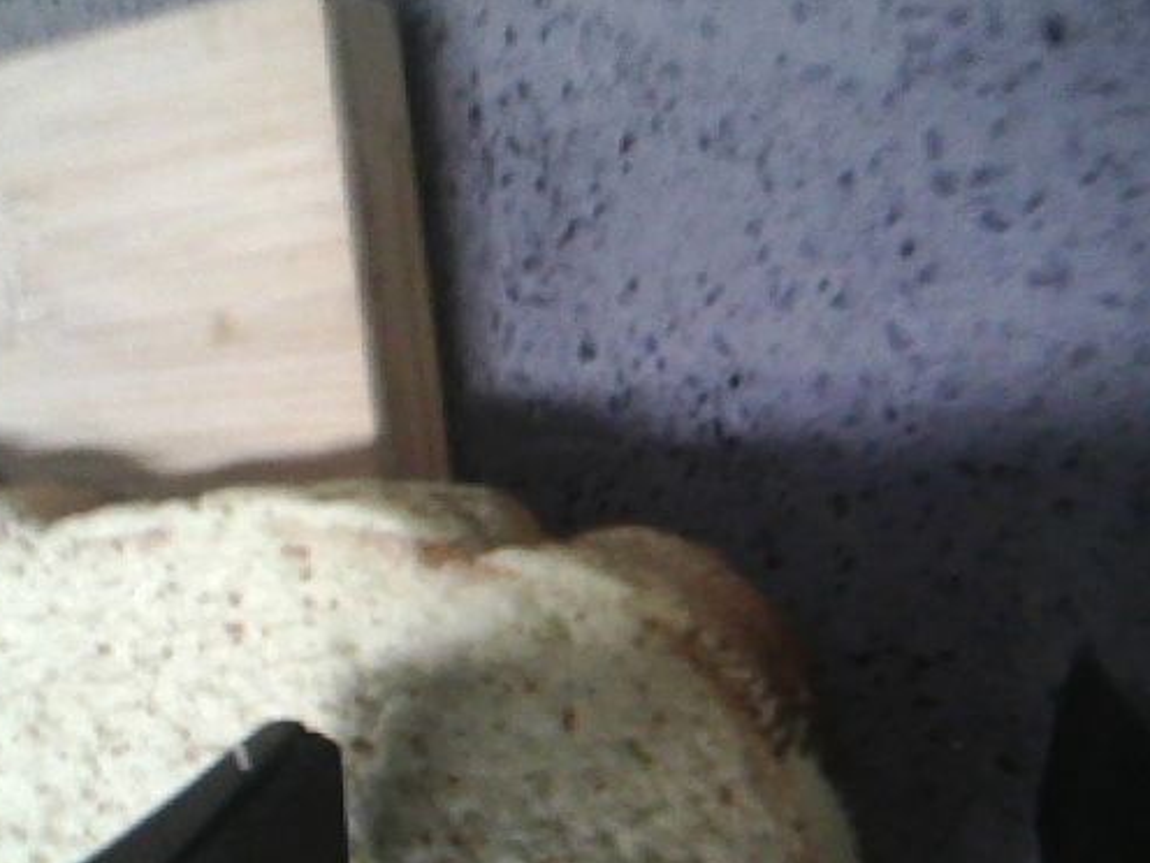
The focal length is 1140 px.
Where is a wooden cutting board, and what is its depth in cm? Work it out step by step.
Location: (177, 288)
Edges: (182, 11), (187, 475)
Size in pixels = √((187 - 182)² + (475 - 11)²) = 464 px
Real size ≈ 6.3 cm
Distance from the camera = focal length · real size / size in pixels = 1140 · 6.3 / 464 = 15.5 cm
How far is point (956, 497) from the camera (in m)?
0.140
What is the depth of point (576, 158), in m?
0.154
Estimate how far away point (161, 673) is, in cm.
14.8
